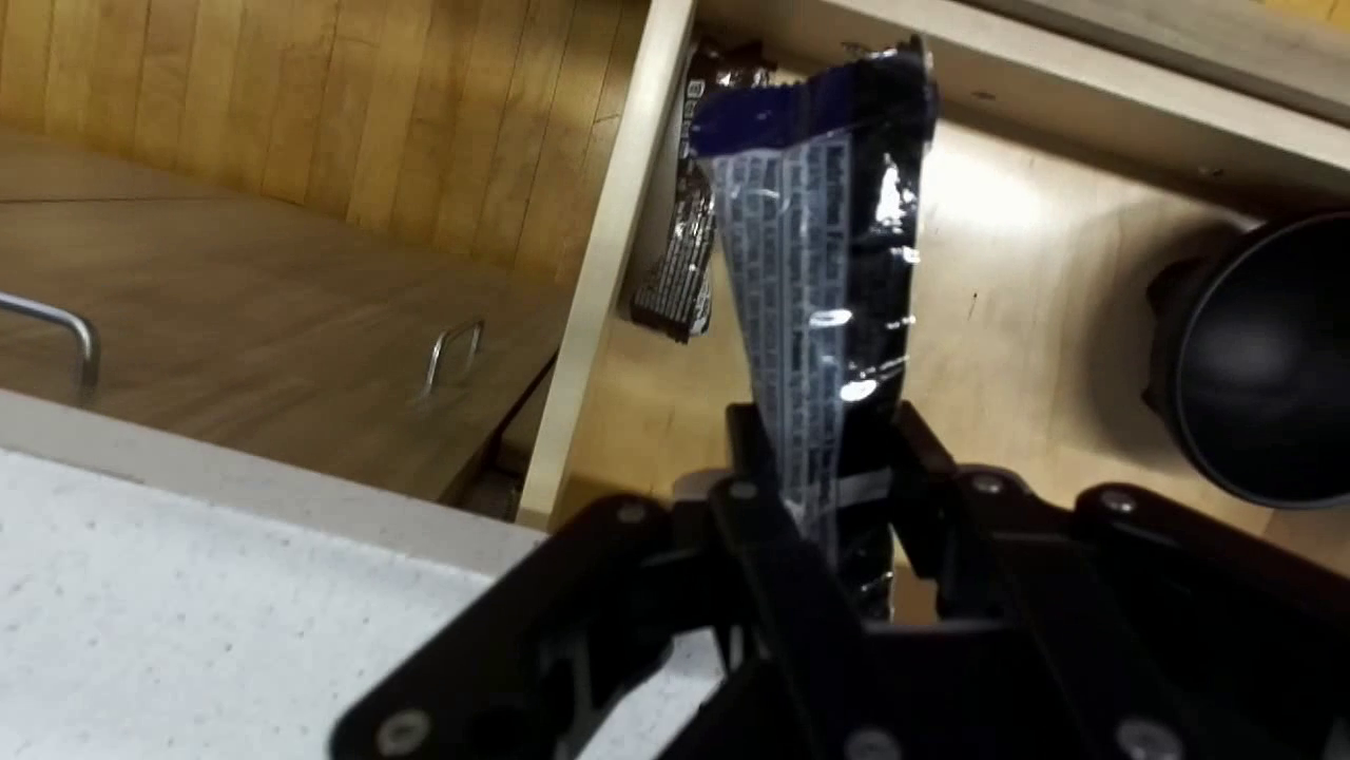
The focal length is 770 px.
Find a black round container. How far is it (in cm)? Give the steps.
Position in the image: (1266, 363)
Edges: (1249, 232), (1249, 501)
Apparent size = 501 - 232 = 269 px
True size ~ 10.9 cm
Depth = focal length * true size / apparent size = 770 * 10.9 / 269 = 31.2 cm
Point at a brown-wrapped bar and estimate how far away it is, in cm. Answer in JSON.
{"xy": [675, 268], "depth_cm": 33.7}
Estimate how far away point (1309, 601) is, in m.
0.097
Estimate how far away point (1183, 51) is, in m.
0.241
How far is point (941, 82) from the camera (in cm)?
30.8
